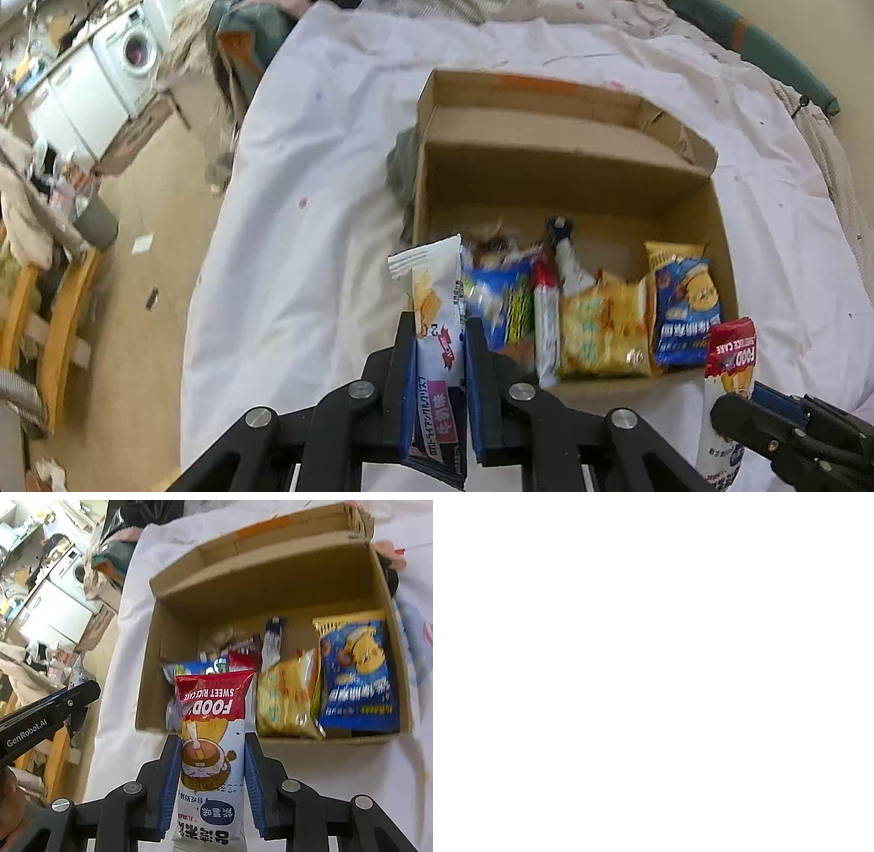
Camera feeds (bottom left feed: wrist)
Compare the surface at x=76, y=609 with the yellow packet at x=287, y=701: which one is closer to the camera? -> the yellow packet at x=287, y=701
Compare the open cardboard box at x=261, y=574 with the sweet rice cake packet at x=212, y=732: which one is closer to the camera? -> the sweet rice cake packet
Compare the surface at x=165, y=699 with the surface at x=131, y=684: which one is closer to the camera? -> the surface at x=165, y=699
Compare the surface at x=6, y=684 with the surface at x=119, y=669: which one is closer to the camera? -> the surface at x=119, y=669
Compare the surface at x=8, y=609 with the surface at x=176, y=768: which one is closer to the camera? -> the surface at x=176, y=768
